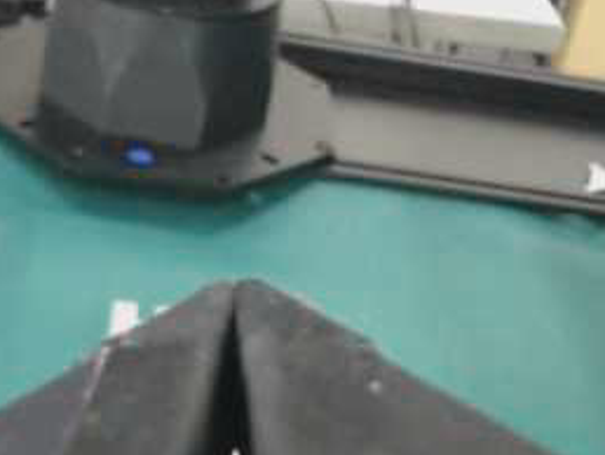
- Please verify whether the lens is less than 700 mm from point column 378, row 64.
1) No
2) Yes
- 1)
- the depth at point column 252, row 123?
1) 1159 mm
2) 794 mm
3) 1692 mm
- 2)
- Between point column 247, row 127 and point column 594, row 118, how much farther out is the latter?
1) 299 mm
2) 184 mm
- 2)
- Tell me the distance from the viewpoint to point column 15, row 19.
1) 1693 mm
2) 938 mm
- 2)
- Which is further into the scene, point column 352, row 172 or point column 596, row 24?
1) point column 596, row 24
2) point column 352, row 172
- 1)
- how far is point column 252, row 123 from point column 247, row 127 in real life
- 4 mm
